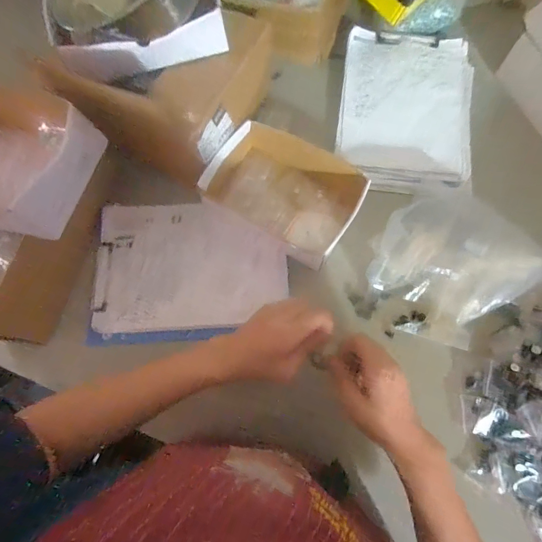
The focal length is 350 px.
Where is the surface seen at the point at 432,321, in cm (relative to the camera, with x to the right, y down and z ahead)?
(22.6, 7.1, 49.1)

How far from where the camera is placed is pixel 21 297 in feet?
1.530

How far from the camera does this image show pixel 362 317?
1.758 feet

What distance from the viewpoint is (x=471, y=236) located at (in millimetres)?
490

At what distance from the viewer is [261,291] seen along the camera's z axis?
551mm

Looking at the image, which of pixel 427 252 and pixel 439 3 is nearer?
pixel 427 252

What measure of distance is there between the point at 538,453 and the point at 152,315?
1.836 feet

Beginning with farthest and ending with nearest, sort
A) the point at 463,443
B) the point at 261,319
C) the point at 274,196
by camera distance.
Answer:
the point at 274,196
the point at 463,443
the point at 261,319

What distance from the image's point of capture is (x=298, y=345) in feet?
1.331

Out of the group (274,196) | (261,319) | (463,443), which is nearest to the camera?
(261,319)

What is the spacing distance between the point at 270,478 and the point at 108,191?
1.600ft

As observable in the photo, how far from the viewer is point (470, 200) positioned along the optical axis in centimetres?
55.1

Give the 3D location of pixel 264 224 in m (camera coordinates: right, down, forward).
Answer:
(-0.010, -0.076, 0.576)

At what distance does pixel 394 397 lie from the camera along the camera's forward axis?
1.189 feet

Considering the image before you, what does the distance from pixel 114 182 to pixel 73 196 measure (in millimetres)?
133

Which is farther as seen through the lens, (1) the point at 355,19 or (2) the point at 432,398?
(1) the point at 355,19

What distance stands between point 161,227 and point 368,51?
507mm

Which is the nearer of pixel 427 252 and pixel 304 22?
pixel 427 252

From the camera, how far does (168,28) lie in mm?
467

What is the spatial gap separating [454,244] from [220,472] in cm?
41.3

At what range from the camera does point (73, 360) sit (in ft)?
1.830

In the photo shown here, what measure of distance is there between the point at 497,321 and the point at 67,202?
0.620 metres

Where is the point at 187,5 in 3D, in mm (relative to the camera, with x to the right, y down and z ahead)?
(-109, -345, 455)
